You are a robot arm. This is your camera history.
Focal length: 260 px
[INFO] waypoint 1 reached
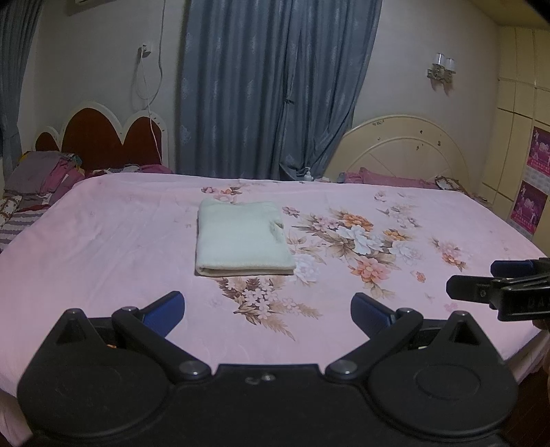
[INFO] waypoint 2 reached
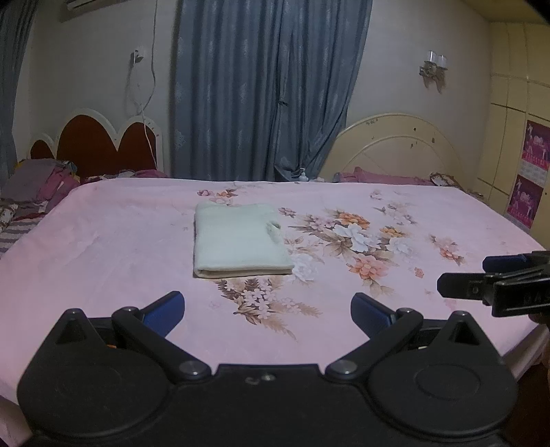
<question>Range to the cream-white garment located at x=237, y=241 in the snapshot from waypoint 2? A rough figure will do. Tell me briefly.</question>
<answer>549 millimetres, roughly.</answer>
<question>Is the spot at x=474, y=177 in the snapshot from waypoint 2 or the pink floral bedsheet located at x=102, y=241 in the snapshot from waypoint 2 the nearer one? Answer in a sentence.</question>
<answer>The pink floral bedsheet located at x=102, y=241 in the snapshot from waypoint 2 sits closer.</answer>
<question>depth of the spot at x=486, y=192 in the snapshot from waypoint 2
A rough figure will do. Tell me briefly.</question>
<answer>Maybe 2122 millimetres.</answer>
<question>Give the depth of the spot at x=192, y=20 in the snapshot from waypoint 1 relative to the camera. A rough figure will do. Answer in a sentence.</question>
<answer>It's roughly 1366 millimetres from the lens.</answer>
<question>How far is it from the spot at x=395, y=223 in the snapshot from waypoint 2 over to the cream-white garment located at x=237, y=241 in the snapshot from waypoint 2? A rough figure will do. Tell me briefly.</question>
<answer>Around 503 millimetres, point to point.</answer>
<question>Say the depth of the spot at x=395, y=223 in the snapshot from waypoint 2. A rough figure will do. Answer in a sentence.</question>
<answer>I'd estimate 735 millimetres.</answer>
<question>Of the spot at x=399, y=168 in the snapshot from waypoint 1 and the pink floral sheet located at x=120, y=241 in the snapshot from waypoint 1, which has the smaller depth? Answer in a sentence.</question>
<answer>The pink floral sheet located at x=120, y=241 in the snapshot from waypoint 1 is closer to the camera.</answer>
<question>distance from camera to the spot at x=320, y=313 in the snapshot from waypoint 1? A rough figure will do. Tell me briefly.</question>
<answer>Estimated at 400 millimetres.</answer>
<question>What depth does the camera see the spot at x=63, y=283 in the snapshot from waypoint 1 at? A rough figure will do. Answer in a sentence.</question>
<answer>It's 377 millimetres away.</answer>
